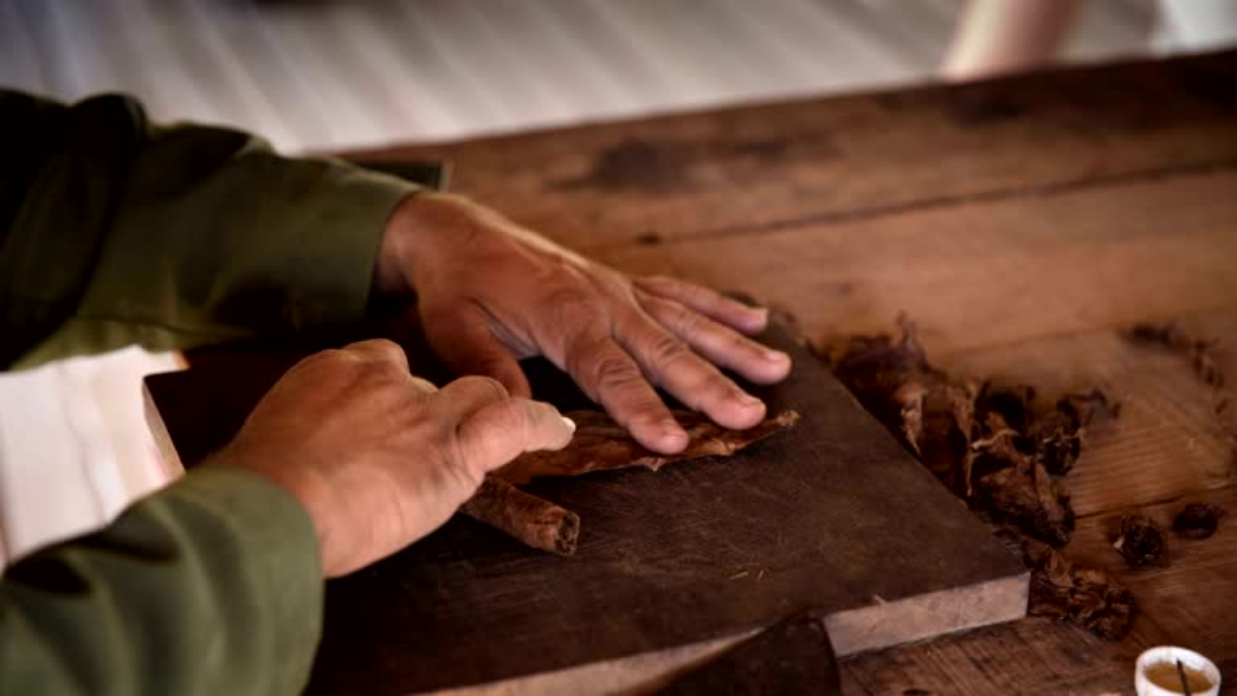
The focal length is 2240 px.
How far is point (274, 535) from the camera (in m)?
0.918
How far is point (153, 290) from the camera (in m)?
1.229
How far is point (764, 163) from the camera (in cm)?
146.4
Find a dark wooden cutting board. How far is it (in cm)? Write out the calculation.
Position in the image: (649, 550)
Edge pixels: (166, 440), (1017, 563)
Apparent size = √((1017 − 166)² + (563 − 440)²) = 860 px
True size ≈ 38.3 cm
Depth = focal length × true size / apparent size = 2240 × 38.3 / 860 = 99.8 cm
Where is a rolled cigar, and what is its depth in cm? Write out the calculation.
Position in the image: (524, 516)
Edge pixels: (474, 495), (575, 538)
Apparent size = √((575 − 474)² + (538 − 495)²) = 110 px
True size ≈ 5.0 cm
Depth = focal length × true size / apparent size = 2240 × 5.0 / 110 = 101.8 cm
